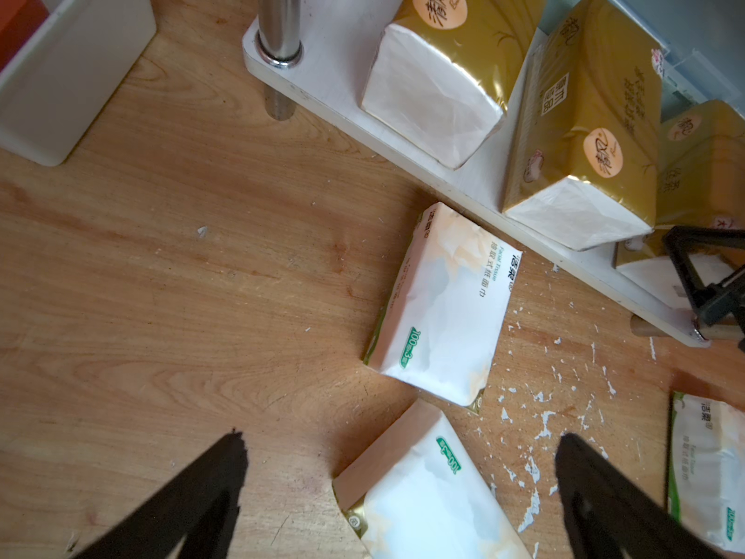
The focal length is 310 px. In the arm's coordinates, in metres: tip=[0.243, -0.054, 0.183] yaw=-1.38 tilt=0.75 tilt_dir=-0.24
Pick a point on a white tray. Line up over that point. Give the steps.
White tray: pixel (342, 26)
Spot straight below the gripper: (319, 379)
Error right in the image ≈ -0.004 m
Error up in the image ≈ 0.242 m
Image right, in the arm's axes = (cos(yaw), sin(yaw)) = (cos(-1.38), sin(-1.38)) = (0.190, -0.982)
Image up, in the arm's axes = (-sin(yaw), cos(yaw)) = (0.982, 0.190)
Move = error right × image right + error up × image up = -0.004 × (0.190, -0.982) + 0.242 × (0.982, 0.190) = (0.237, 0.050) m
New position = tip + move = (0.243, -0.054) + (0.237, 0.050) = (0.480, -0.004) m
Length of the move = √(0.237² + 0.050²) = 0.242 m
Already lined up (within 0.02 m)? 0.242 ≥ 0.02, so no
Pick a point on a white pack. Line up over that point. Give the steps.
White pack: pixel (433, 346)
Spot straight below the gripper: (319, 379)
Error right in the image ≈ 0.072 m
Error up in the image ≈ 0.025 m
Image right, in the arm's axes = (cos(yaw), sin(yaw)) = (cos(-1.38), sin(-1.38)) = (0.190, -0.982)
Image up, in the arm's axes = (-sin(yaw), cos(yaw)) = (0.982, 0.190)
Move = error right × image right + error up × image up = 0.072 × (0.190, -0.982) + 0.025 × (0.982, 0.190) = (0.038, -0.066) m
New position = tip + move = (0.243, -0.054) + (0.038, -0.066) = (0.281, -0.120) m
Length of the move = √(0.038² + (-0.066)²) = 0.076 m
Already lined up (within 0.02 m)? 0.076 ≥ 0.02, so no
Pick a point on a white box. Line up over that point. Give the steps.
White box: pixel (35, 111)
Spot straight below the gripper: (319, 379)
Error right in the image ≈ -0.170 m
Error up in the image ≈ 0.147 m
Image right, in the arm's axes = (cos(yaw), sin(yaw)) = (cos(-1.38), sin(-1.38)) = (0.190, -0.982)
Image up, in the arm's axes = (-sin(yaw), cos(yaw)) = (0.982, 0.190)
Move = error right × image right + error up × image up = -0.170 × (0.190, -0.982) + 0.147 × (0.982, 0.190) = (0.112, 0.195) m
New position = tip + move = (0.243, -0.054) + (0.112, 0.195) = (0.355, 0.141) m
Length of the move = √(0.112² + 0.195²) = 0.225 m
Already lined up (within 0.02 m)? 0.225 ≥ 0.02, so no
